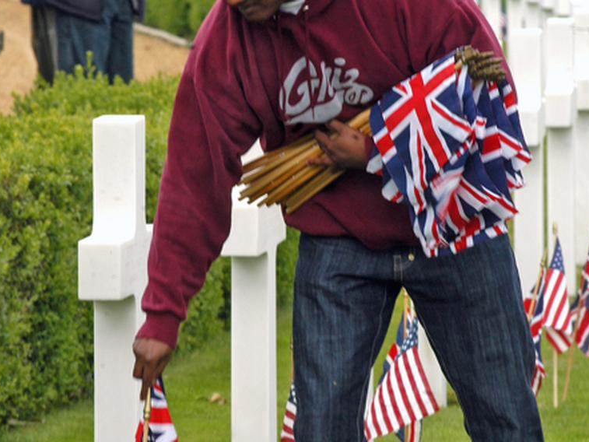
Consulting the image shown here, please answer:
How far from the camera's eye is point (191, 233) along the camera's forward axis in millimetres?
8564

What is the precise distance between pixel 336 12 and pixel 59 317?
4.96 metres

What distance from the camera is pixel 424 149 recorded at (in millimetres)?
8428

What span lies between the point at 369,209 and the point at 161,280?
2.00ft

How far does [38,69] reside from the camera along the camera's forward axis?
24121mm

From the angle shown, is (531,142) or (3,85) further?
(3,85)

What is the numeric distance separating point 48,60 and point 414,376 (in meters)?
12.6

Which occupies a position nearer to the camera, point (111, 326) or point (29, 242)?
point (111, 326)

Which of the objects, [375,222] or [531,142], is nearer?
[375,222]

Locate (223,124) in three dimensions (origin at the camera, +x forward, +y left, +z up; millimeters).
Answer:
(8556, 169, 230)

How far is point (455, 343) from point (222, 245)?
0.63 m

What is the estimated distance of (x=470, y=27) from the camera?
8615mm

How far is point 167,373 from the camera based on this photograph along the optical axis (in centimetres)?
1518

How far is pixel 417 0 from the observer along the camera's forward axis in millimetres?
8467

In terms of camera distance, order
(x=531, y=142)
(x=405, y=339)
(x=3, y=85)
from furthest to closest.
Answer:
(x=3, y=85)
(x=531, y=142)
(x=405, y=339)

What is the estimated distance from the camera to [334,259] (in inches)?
347

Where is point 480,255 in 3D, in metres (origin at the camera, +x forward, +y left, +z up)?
(8.81, -0.46, -0.09)

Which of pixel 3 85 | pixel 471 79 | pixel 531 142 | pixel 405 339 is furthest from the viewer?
pixel 3 85

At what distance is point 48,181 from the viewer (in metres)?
13.1

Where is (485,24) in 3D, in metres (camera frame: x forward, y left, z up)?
(8.77, -0.47, 0.48)

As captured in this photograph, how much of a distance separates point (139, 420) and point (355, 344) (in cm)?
103

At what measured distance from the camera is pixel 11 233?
12.4 m

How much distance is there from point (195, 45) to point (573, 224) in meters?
9.46
